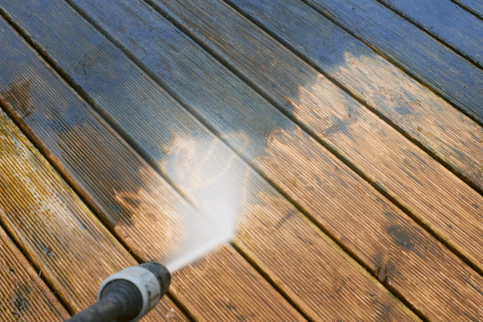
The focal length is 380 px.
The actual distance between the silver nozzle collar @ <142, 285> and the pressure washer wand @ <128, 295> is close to 0.024 meters.
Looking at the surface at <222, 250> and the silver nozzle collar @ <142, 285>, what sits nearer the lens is the silver nozzle collar @ <142, 285>.
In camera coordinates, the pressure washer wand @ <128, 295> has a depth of 0.347 meters.
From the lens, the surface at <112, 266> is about 0.539 meters away.
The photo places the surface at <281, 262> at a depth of 0.553 meters.
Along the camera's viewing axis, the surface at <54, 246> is 0.544 meters out.
